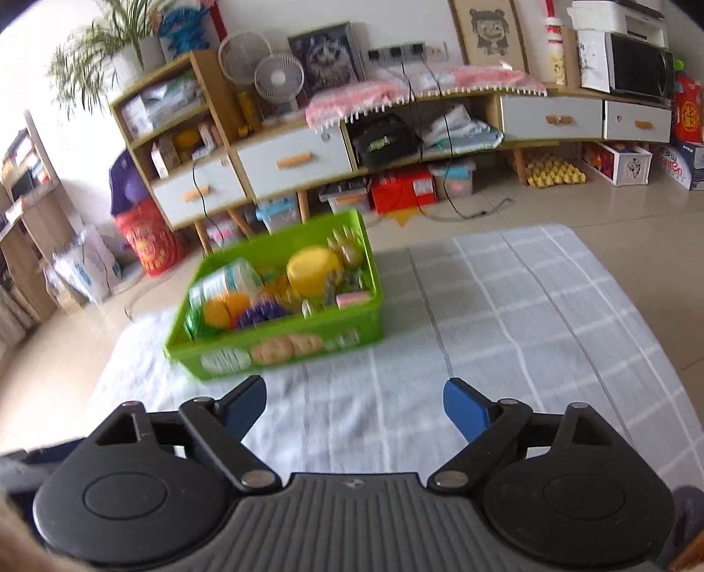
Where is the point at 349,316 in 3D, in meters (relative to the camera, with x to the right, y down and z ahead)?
(-0.004, 0.009, 0.294)

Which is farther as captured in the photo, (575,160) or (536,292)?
(575,160)

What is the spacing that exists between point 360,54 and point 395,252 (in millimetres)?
1013

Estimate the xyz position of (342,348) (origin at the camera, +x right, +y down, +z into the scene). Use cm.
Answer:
(-1.1, 4.3, 33.1)

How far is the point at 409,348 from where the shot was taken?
0.32 metres

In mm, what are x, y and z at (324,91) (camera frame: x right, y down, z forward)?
(-108, -796, 1031)

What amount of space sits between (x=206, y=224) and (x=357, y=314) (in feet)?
3.71

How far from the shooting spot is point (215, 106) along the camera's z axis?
86.7cm

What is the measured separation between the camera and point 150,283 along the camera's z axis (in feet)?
4.29

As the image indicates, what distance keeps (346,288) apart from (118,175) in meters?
1.22

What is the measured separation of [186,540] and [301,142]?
43.05 inches

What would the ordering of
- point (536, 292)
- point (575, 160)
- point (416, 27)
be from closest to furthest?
point (536, 292) → point (416, 27) → point (575, 160)

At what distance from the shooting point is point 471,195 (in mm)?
1121

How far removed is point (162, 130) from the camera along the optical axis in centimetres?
88.3

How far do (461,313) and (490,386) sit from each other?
96 mm

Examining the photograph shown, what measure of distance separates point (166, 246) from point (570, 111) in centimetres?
172.4

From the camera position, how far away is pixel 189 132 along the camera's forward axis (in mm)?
1022

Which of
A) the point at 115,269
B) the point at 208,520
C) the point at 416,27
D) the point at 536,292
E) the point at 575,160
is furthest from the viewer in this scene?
the point at 115,269

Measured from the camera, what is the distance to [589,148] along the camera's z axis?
1074mm

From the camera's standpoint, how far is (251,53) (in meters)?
0.90

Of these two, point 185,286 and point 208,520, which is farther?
point 185,286

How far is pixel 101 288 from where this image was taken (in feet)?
4.31

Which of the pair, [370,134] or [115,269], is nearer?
[370,134]
